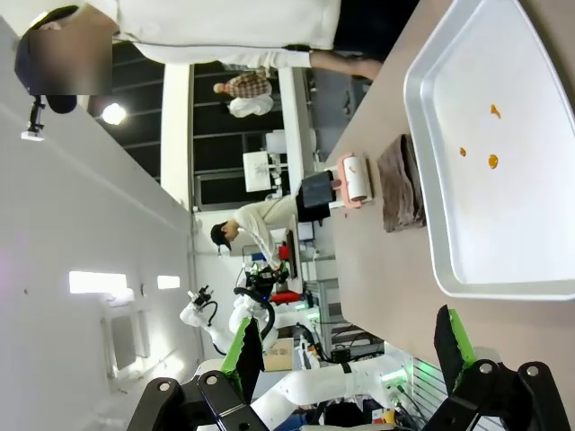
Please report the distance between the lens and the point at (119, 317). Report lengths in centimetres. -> 290.3 cm
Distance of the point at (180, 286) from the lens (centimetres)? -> 494.5 cm
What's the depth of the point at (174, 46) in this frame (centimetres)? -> 65.3 cm
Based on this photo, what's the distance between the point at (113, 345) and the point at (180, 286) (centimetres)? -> 230.4 cm
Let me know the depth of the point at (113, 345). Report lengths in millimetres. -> 2646 mm
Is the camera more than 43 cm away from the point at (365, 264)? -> Yes
